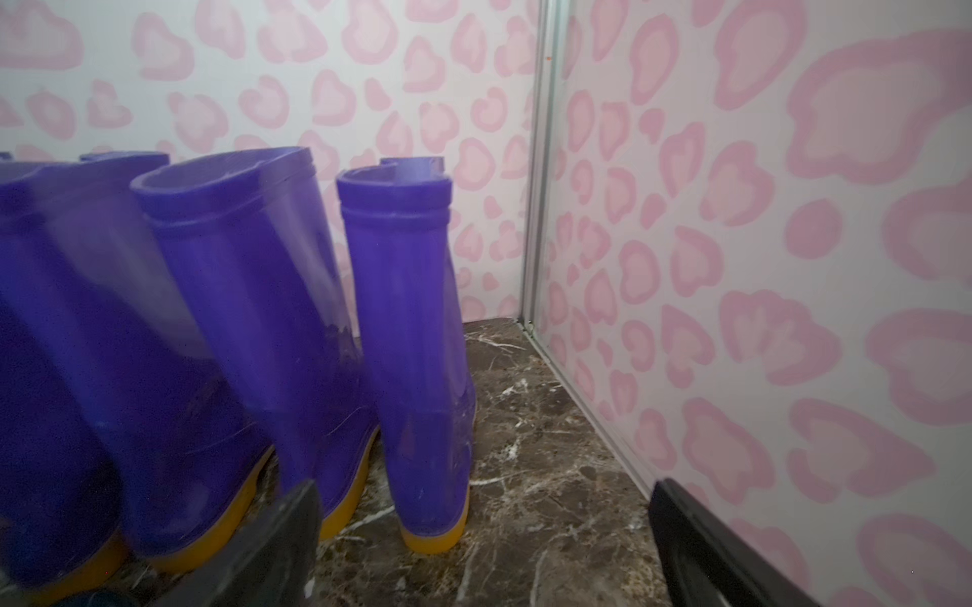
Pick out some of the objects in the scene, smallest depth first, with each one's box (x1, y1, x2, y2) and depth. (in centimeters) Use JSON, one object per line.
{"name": "purple rubber boot", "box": [337, 157, 475, 553], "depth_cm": 14.3}
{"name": "purple rubber boot", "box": [132, 148, 377, 538], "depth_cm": 16.3}
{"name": "purple rubber boot", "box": [0, 153, 270, 572], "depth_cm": 16.4}

